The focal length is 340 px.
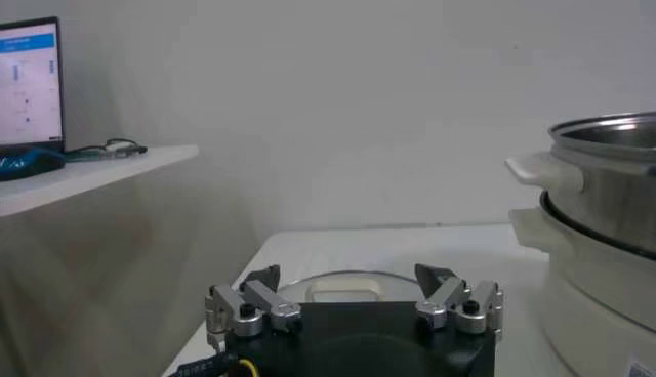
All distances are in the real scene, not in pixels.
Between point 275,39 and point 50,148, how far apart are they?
45.9cm

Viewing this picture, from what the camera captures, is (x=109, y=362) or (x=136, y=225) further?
(x=109, y=362)

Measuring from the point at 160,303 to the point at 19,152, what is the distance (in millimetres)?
549

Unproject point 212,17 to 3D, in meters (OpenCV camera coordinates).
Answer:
(-0.227, -0.332, 0.639)

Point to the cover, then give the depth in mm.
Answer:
(346, 292), 381 mm

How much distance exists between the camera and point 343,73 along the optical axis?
63.0 cm

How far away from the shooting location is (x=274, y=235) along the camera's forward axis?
0.715 meters

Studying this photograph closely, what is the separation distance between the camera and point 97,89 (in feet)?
2.345

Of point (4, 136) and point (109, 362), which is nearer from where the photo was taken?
point (4, 136)

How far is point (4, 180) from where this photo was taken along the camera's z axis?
15.45 inches

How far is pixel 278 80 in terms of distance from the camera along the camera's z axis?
0.652 metres

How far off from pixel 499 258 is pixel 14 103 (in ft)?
2.976

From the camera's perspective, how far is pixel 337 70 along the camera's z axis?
0.630 metres

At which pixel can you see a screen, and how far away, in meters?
(29,83), 0.620 meters

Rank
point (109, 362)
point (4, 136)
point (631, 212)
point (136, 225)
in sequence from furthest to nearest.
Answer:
point (109, 362) → point (136, 225) → point (4, 136) → point (631, 212)

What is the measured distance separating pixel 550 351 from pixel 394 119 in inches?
17.18

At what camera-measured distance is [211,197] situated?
0.742 m

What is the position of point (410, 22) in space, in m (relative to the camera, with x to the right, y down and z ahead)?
(0.139, -0.298, 0.589)

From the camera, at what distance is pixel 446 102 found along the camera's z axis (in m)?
0.618
